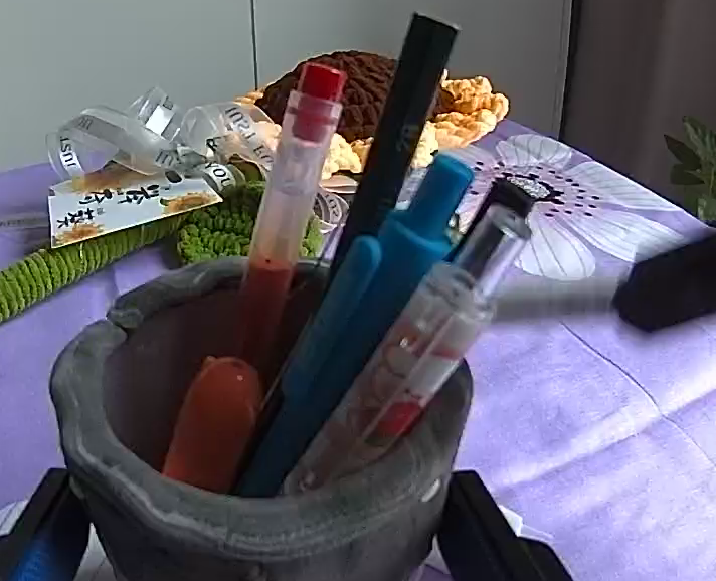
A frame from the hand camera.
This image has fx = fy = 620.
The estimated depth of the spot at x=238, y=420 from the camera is 99 mm.
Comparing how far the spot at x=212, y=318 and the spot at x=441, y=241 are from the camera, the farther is the spot at x=212, y=318.
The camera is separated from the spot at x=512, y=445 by 217 mm.
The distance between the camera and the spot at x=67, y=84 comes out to 607 mm.
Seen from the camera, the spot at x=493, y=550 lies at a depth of 90 mm.
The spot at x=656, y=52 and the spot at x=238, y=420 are 959 mm apart.
